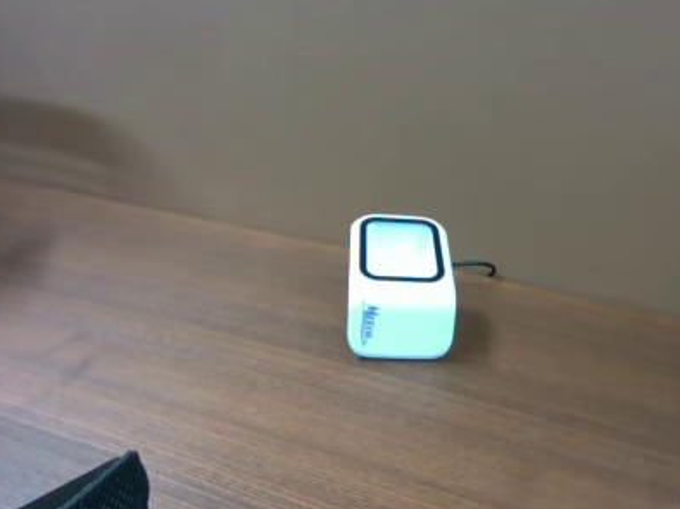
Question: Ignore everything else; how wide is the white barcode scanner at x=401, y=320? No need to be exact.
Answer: Edge to edge, the white barcode scanner at x=401, y=320 spans 9 centimeters.

